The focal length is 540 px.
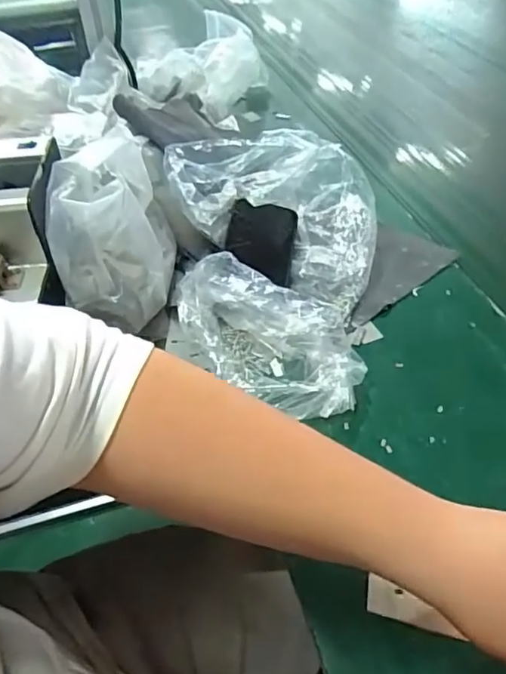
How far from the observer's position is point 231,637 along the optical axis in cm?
50.3

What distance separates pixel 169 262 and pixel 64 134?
0.601 feet

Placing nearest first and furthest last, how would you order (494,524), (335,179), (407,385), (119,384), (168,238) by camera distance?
(494,524) → (119,384) → (407,385) → (168,238) → (335,179)

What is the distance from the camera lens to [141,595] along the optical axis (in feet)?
1.618

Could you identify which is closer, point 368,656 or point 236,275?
point 368,656

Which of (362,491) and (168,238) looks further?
(168,238)

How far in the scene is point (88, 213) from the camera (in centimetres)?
45.5

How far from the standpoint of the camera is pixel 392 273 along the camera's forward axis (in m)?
0.593

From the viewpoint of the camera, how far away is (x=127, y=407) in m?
0.322

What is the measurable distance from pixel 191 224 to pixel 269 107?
463 millimetres

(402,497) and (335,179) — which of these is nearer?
(402,497)

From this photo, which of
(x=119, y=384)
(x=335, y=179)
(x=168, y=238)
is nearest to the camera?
(x=119, y=384)

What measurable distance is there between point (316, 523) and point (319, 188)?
0.466 meters

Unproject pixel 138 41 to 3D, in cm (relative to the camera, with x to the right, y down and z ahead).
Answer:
(-27.7, -70.6, 127.2)

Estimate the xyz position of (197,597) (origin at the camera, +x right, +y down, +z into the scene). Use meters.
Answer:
(-0.055, 0.247, 0.518)

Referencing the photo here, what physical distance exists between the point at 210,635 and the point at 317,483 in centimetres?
27.9

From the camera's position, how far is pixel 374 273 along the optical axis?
1.947 ft

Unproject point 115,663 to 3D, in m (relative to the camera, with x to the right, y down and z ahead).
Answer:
(-0.111, 0.261, 0.431)

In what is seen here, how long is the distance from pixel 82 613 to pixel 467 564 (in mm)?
331

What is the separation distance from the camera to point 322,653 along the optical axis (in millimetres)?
355

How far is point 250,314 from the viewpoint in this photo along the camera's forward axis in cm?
51.2

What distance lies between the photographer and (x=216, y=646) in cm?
49.2

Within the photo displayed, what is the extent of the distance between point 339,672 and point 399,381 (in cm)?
24.4
